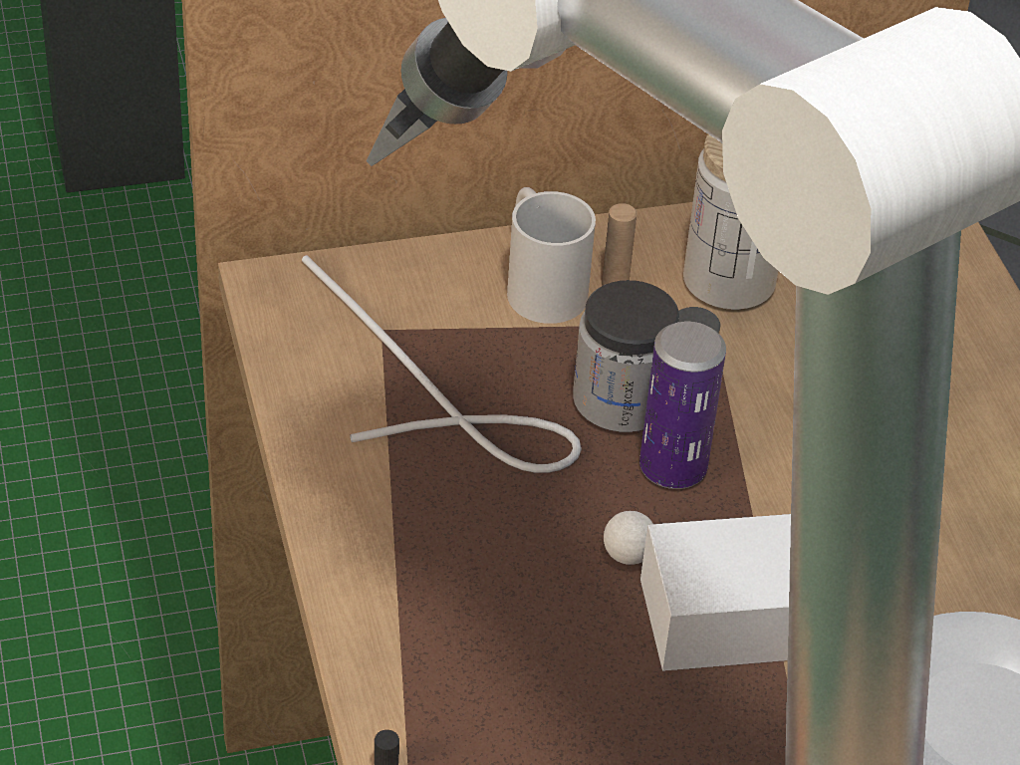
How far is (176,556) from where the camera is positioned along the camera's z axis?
270.4 cm

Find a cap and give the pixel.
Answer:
(386, 748)

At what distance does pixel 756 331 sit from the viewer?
1.94 m

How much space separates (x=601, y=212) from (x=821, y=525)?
0.93 m

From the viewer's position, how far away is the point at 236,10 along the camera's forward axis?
6.073 ft

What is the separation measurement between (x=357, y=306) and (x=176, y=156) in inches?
51.02

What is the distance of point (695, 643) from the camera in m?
1.66

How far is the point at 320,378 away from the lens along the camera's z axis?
1873 mm

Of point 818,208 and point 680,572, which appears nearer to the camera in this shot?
point 818,208

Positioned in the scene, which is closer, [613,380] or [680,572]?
[680,572]

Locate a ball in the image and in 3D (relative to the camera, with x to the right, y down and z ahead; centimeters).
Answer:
[627, 537], at (8.6, 11.4, 171.9)

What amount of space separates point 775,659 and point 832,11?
614 mm

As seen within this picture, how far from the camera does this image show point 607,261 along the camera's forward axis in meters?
1.94

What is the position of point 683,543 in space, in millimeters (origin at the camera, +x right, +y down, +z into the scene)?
(125, 115, 1681)

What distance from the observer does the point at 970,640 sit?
1.70m

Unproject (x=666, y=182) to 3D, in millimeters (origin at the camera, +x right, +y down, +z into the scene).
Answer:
(140, -178, 2095)

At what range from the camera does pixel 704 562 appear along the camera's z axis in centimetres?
166.9

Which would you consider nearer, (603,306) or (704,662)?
(704,662)

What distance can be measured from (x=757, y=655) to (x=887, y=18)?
63.5 cm
